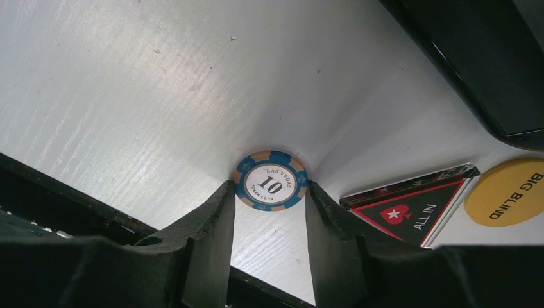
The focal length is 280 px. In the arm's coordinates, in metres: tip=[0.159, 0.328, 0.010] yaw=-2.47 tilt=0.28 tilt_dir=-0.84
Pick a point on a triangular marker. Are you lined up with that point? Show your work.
Triangular marker: at (417, 205)
Spot straight below the gripper: (271, 185)
Offset right in the picture ≈ 0.078 m
Offset up in the picture ≈ -0.007 m
Picture right, in the arm's axes = (cos(yaw), sin(yaw)) = (cos(-2.47), sin(-2.47)) = (-0.783, -0.622)
Picture up, in the arm's axes = (-sin(yaw), cos(yaw)) = (0.622, -0.783)
Move = offset right × picture right + offset up × picture up = 0.078 × (-0.783, -0.622) + (-0.007) × (0.622, -0.783) = (-0.065, -0.043) m
New position = tip + move = (0.159, 0.328) + (-0.065, -0.043) = (0.094, 0.285) m
Length of the move = √((-0.065)² + (-0.043)²) = 0.078 m
Lined up (within 0.02 m)? 0.078 ≥ 0.02, so no
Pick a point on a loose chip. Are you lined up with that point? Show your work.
Loose chip: at (270, 180)
Spot straight below the gripper: (271, 185)
Offset right in the picture ≈ 0.000 m
Offset up in the picture ≈ 0.008 m
Picture right, in the arm's axes = (cos(yaw), sin(yaw)) = (cos(-2.47), sin(-2.47)) = (-0.783, -0.622)
Picture up, in the arm's axes = (-sin(yaw), cos(yaw)) = (0.622, -0.783)
Move = offset right × picture right + offset up × picture up = 0.000 × (-0.783, -0.622) + 0.008 × (0.622, -0.783) = (0.005, -0.006) m
New position = tip + move = (0.159, 0.328) + (0.005, -0.006) = (0.164, 0.322) m
Length of the move = √(0.005² + (-0.006)²) = 0.008 m
Lined up (within 0.02 m)? 0.008 < 0.02, so yes
